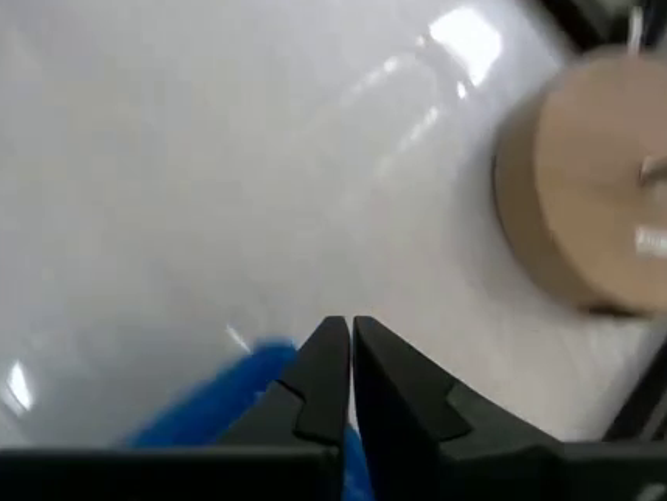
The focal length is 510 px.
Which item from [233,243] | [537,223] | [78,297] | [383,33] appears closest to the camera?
[78,297]

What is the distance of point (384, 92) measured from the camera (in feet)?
0.89

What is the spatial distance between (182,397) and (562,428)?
0.621ft

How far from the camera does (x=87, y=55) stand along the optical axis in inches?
8.82

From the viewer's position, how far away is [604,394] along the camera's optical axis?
0.27 metres

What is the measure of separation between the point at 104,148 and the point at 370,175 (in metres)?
0.12

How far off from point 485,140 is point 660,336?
0.493 feet

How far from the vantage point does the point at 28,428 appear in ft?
0.60

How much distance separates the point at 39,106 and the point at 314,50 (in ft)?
0.44

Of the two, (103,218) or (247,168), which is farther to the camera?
(247,168)

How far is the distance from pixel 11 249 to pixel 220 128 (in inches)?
4.02

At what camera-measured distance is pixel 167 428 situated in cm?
18.9

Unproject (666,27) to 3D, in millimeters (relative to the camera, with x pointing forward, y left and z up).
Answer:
(334, -213, 143)

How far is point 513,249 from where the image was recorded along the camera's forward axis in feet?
0.89

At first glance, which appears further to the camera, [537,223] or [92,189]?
[537,223]

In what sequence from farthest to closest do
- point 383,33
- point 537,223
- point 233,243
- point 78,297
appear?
point 383,33 > point 537,223 > point 233,243 > point 78,297

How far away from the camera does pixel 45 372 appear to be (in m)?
0.19

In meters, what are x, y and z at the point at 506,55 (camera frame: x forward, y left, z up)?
(0.306, -0.102, 0.115)

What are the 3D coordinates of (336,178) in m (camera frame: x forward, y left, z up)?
(0.250, -0.001, 0.035)

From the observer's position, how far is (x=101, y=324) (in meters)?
0.20

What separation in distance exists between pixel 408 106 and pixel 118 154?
0.15 metres

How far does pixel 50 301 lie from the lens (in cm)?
19.6

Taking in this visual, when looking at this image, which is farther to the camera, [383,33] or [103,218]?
[383,33]
